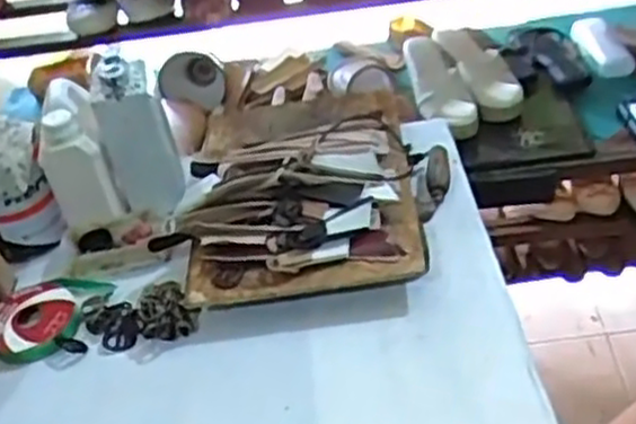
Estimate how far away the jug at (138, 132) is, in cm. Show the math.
Edge pixels: (107, 50), (162, 216)
Real size ≈ 21.4 cm
Size in pixels = sqrt((162 - 107)^2 + (216 - 50)^2) = 175 px
Focal length ≈ 820 px
Distance = focal length * real size / size in pixels = 820 * 21.4 / 175 = 100.3 cm
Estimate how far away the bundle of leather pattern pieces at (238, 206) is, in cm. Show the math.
Edge pixels: (148, 246), (416, 204)
Real size ≈ 33.6 cm
Size in pixels = sqrt((416 - 148)^2 + (246 - 204)^2) = 271 px
Distance = focal length * real size / size in pixels = 820 * 33.6 / 271 = 101.7 cm
